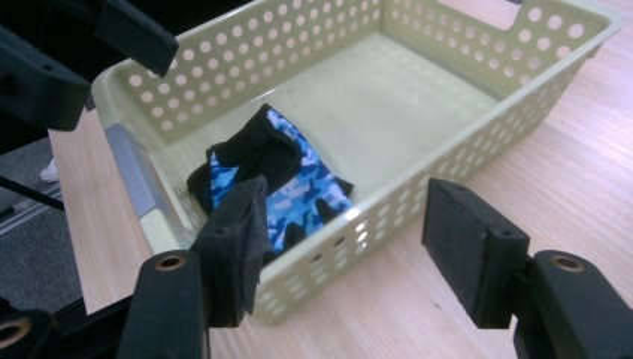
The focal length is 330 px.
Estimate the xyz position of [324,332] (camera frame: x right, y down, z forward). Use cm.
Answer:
(0.5, 9.2, 19.3)

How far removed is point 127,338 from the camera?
0.159 feet

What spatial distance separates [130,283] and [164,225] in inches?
4.32

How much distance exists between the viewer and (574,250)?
0.660 ft

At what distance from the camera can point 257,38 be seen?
11.11 inches

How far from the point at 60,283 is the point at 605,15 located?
127.8 cm

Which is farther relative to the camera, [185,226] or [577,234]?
[577,234]

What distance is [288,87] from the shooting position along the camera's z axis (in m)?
0.322

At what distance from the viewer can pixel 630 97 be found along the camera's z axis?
0.859ft

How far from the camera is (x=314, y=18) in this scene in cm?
30.1

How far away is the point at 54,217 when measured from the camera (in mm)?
1097

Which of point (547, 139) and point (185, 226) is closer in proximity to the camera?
point (185, 226)

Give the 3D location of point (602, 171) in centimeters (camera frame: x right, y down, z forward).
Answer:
(20.4, -0.6, 22.9)

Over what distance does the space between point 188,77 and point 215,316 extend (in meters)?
0.242

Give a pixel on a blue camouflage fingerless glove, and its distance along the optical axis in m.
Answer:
(291,180), 0.225 m

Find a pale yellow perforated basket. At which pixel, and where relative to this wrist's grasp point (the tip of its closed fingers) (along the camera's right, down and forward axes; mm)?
(462, 141), offset (64, -25, 49)

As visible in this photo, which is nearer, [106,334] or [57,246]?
[106,334]

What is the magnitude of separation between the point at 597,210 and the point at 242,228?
0.808 feet

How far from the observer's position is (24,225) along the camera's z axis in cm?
109.6
